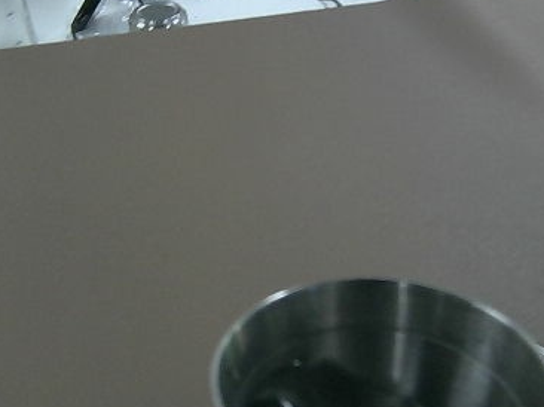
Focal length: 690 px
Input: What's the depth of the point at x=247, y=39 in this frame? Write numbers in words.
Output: forty-nine centimetres
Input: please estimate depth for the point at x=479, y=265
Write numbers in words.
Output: thirty-one centimetres
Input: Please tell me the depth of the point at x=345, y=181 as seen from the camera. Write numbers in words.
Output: thirty-six centimetres
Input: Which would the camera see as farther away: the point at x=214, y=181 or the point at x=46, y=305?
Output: the point at x=214, y=181
